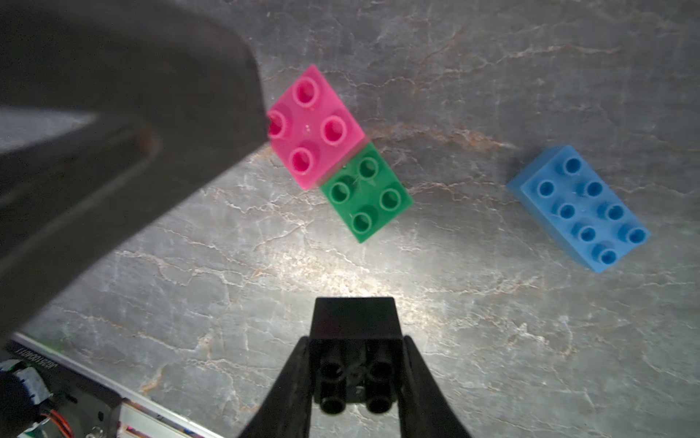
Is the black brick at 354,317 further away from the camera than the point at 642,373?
nope
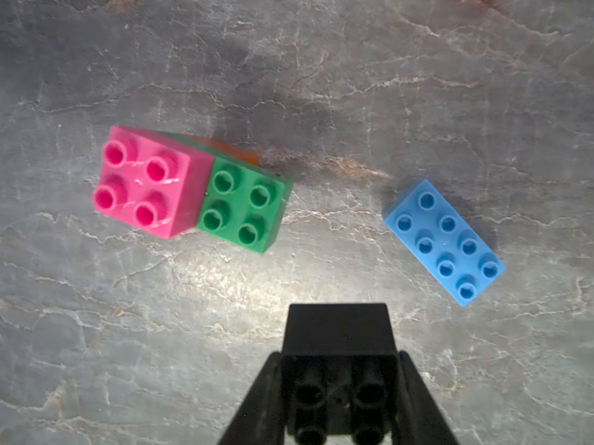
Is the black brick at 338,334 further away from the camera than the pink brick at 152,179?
nope
